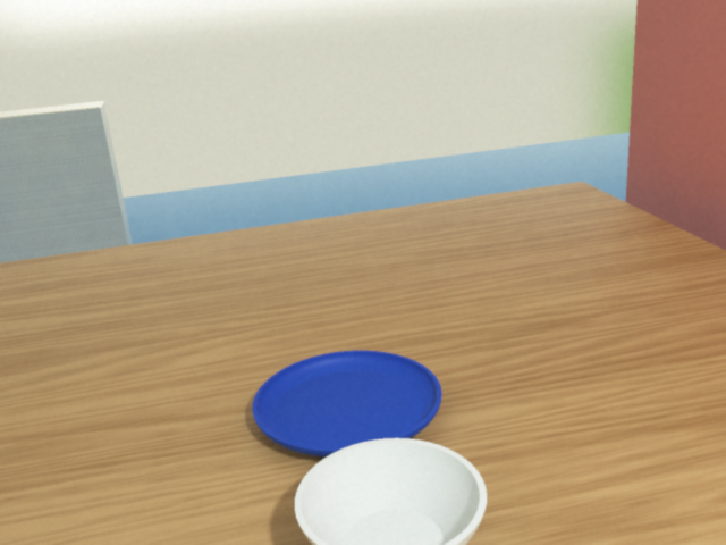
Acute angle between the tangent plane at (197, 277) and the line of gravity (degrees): 90 degrees
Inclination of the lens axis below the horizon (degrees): 22 degrees
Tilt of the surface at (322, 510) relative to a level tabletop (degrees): 56 degrees
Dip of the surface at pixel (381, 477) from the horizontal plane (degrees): 55 degrees
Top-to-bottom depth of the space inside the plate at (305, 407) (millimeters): 11 mm
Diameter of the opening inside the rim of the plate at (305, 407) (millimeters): 129 mm
